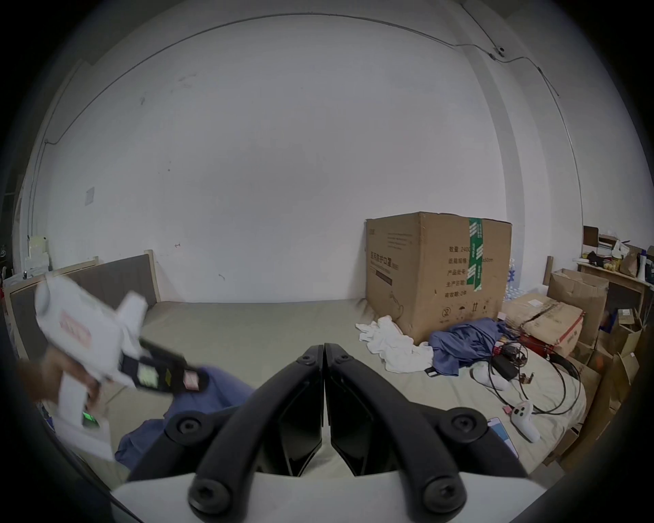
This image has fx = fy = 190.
Input: Quick one: depth of the spot at pixel 348,266 in centimeters? No need to be exact. Digits only.
Output: 119
Input: Estimate how far the spot at pixel 348,125 lies from the spot at pixel 205,301 in the physical scene. Measure in centimeters. No need to be exact. Digits only.
Output: 149
Input: Estimate the real-world distance between the spot at pixel 348,266 and the spot at pixel 329,236. Measure in centimeters. No need to be exact. Digits only.
Output: 22
Input: In this photo, does the spot at pixel 205,301 lie less than 200 cm from the point the shot was taken from? Answer yes or no.
Output: yes
Input: In this picture, how far from the camera is the spot at pixel 348,125 in centimeters? No need to be exact. Digits only.
Output: 103
